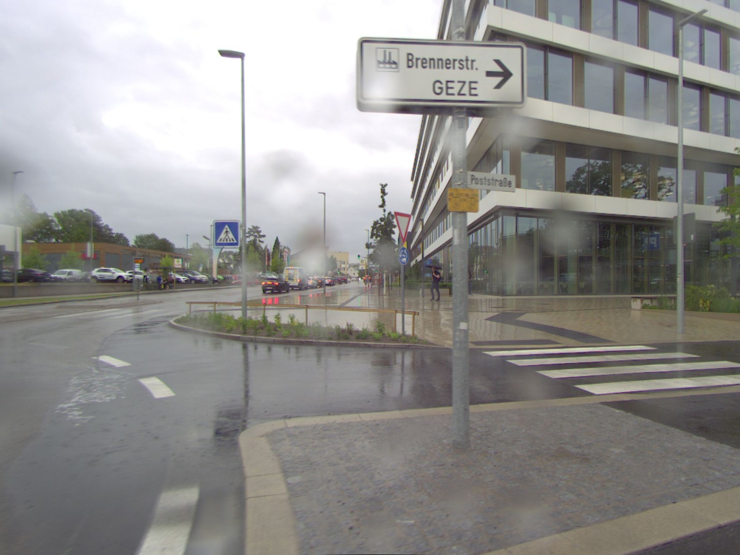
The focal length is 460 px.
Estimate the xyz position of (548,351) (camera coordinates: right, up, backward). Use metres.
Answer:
(3.34, -1.34, -8.45)

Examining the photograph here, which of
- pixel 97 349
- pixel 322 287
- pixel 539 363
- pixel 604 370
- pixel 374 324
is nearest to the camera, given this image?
pixel 604 370

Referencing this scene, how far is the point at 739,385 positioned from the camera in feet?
19.0

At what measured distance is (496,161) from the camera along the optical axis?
164 inches

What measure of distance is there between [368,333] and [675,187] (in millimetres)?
9272

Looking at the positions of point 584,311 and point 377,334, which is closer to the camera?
point 377,334

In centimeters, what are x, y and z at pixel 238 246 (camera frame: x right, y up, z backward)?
(-409, 93, -1423)

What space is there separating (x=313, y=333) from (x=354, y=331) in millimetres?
931

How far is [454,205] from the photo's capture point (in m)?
4.11

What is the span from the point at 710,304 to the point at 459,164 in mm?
15921

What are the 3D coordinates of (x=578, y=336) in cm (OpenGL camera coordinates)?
(477, -129, -1030)

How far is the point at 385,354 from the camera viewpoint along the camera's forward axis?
11.6 m

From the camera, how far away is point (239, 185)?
14086 mm

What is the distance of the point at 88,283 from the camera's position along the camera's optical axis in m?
38.6

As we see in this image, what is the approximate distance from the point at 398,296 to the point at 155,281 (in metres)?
44.7

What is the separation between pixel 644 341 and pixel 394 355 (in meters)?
5.58

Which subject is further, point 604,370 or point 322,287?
point 322,287

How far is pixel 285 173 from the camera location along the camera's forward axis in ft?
47.1

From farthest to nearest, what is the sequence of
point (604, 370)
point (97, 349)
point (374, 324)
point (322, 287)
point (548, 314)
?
point (322, 287), point (548, 314), point (374, 324), point (97, 349), point (604, 370)

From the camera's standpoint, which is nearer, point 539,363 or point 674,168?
point 539,363

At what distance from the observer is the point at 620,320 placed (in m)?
12.6

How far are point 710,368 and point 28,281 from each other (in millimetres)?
38832

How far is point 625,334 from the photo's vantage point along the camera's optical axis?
1071 cm
